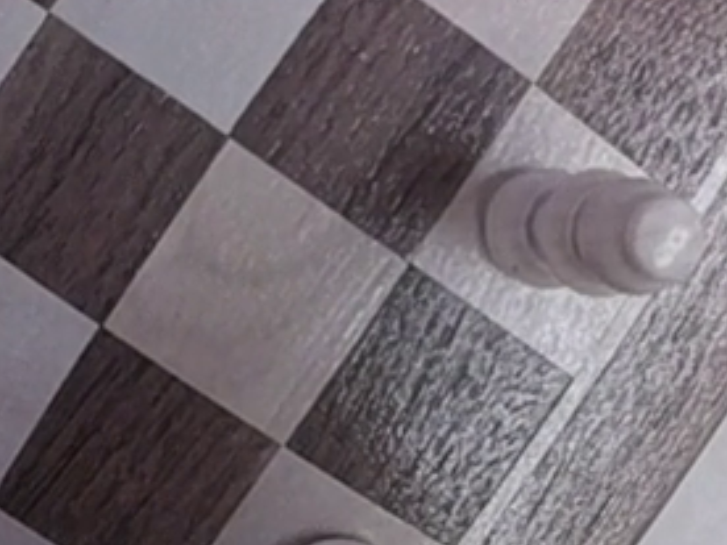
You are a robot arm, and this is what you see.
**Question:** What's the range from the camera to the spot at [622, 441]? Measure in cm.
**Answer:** 13.4 centimetres

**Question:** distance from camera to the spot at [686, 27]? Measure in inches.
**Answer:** 5.1 inches

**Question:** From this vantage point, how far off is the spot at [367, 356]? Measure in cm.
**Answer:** 12.7 centimetres

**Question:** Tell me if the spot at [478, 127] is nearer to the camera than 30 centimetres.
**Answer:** yes

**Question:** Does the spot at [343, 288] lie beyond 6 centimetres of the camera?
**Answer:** yes

